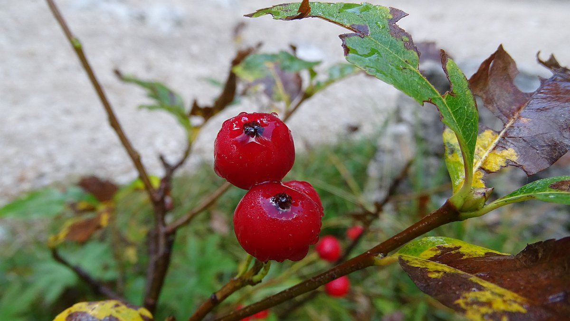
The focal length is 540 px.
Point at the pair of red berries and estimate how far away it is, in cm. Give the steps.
Position in the image: (267, 196)
Opposite edges: (240, 113), (292, 259)
Size in the image = sqrt((292 - 240)^2 + (259 - 113)^2) = 155 px
True size: about 2.1 cm
Distance from the camera = focal length * true size / size in the image = 540 * 2.1 / 155 = 7.3 cm
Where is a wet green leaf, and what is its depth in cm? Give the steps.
Position in the image: (162, 99)
Opposite edges: (116, 70), (191, 125)
Size in the image = sqrt((191 - 116)^2 + (125 - 70)^2) = 93 px
True size: about 2.5 cm
Distance from the camera = focal length * true size / size in the image = 540 * 2.5 / 93 = 14.5 cm
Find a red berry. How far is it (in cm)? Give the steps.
Position in the image: (277, 223)
Opposite edges: (233, 216), (319, 230)
Size in the image = sqrt((319 - 233)^2 + (230 - 216)^2) = 87 px
True size: about 1.1 cm
Distance from the camera = focal length * true size / size in the image = 540 * 1.1 / 87 = 6.8 cm
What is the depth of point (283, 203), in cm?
7.0
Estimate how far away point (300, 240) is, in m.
0.070
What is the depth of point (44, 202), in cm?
15.2
